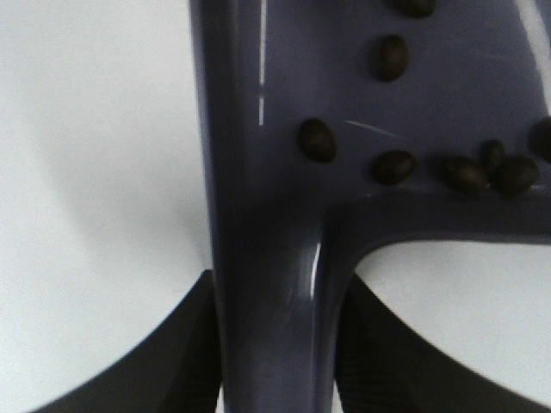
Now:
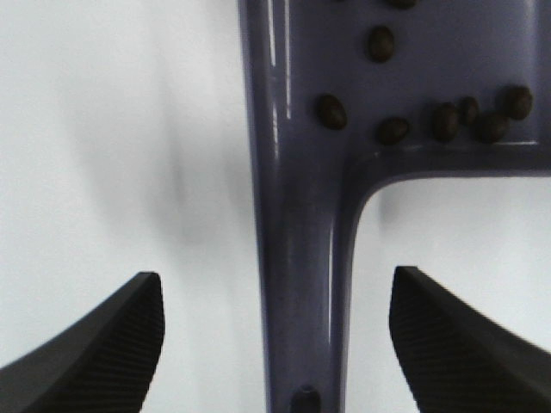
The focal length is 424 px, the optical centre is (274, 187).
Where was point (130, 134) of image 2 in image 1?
[161, 115]
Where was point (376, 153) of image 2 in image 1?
moved
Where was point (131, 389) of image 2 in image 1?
on the gripper
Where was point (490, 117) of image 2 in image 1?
moved
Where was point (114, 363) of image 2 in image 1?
on the gripper
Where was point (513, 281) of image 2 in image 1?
out of view
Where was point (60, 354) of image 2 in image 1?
on the gripper
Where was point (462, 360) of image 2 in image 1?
on the gripper
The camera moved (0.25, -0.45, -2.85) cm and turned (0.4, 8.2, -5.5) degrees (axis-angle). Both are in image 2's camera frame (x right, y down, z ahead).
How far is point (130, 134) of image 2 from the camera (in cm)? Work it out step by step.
In image 1: (161, 115)
Lens distortion: small
Without the rotation = (161, 115) rotated by (-0.4, -8.2, 5.5) degrees = (101, 101)
Shift in y = 101 - 134 = -33 px
Pixels from centre = 101 - 187 = -86 px
Depth = (focal length * move down - pixels from centre * move ahead) / shift = (424 * (-0.45) - (-86) * (-2.85)) / (-33) = (-190.8 - 245.1) / (-33) = -435.9 / (-33) = 13.2 cm
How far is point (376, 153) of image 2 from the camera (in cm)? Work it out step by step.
In image 1: it moved, so can't triangulate
Depth by eye ≈ 13.3 cm
